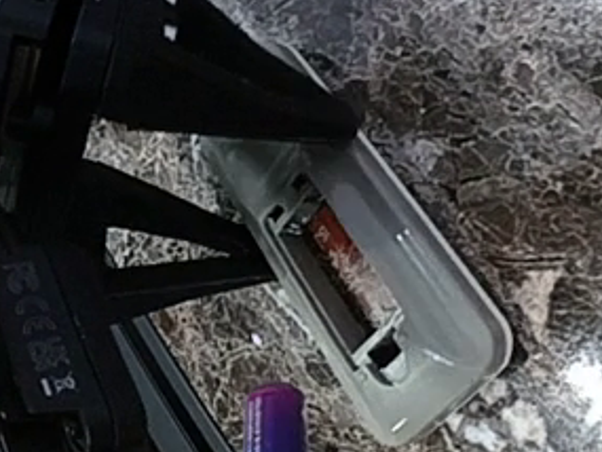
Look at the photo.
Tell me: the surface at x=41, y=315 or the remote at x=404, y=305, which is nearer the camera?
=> surface at x=41, y=315
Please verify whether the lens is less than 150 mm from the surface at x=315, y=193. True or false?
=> False.
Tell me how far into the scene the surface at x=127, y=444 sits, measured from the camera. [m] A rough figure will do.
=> 0.12
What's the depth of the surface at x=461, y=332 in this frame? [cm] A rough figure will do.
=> 19
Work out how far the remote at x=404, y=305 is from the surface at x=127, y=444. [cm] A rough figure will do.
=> 10
